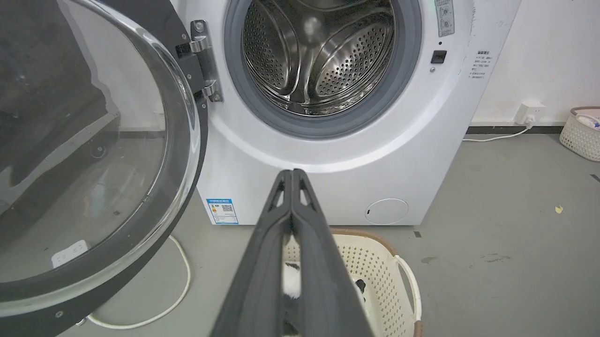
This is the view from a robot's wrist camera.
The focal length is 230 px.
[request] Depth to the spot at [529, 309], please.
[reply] 48.6 centimeters.
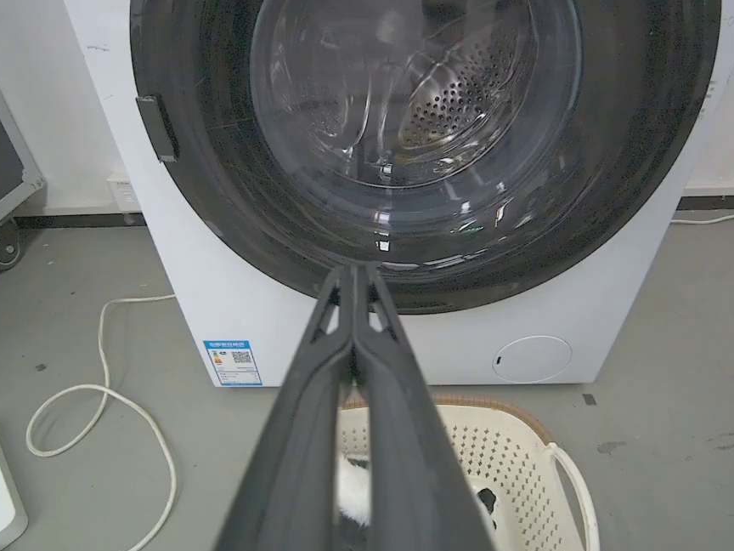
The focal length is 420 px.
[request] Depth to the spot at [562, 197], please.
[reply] 40.3 centimeters.
